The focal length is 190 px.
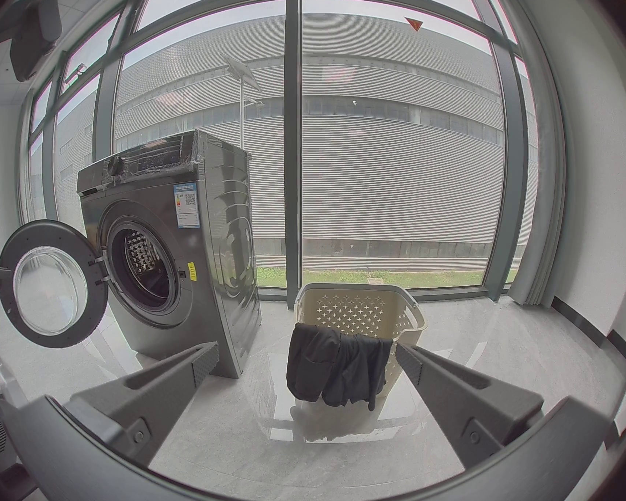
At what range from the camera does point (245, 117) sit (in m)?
0.88

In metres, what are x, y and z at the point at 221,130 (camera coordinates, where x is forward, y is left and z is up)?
(0.896, 0.516, 0.687)

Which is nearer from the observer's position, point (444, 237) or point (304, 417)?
point (304, 417)

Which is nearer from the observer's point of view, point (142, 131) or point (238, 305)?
point (238, 305)

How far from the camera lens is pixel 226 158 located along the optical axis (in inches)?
20.34

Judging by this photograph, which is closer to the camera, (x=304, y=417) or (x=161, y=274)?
(x=304, y=417)

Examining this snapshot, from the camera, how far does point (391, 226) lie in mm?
1069

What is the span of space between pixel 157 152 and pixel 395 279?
1.32 metres

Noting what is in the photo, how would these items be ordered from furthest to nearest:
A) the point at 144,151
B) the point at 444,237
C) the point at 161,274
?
the point at 444,237 > the point at 161,274 > the point at 144,151

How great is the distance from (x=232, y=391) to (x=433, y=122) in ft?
5.36

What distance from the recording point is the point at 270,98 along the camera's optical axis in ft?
2.78

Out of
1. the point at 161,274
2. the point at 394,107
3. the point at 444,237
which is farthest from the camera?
the point at 444,237

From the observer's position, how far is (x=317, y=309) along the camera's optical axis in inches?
28.40

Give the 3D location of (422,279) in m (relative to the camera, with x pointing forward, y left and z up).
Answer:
(1.190, -0.745, -0.193)

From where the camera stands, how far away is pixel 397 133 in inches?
35.26

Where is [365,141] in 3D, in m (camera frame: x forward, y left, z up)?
(0.917, -0.288, 0.578)

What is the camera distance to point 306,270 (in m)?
1.17

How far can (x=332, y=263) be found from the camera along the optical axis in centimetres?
114.9

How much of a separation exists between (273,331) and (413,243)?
96.5 cm

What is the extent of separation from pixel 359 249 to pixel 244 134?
93.5 cm

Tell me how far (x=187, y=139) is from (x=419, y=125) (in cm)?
113.3

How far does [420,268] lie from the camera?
1166 millimetres

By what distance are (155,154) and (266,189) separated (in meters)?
0.67
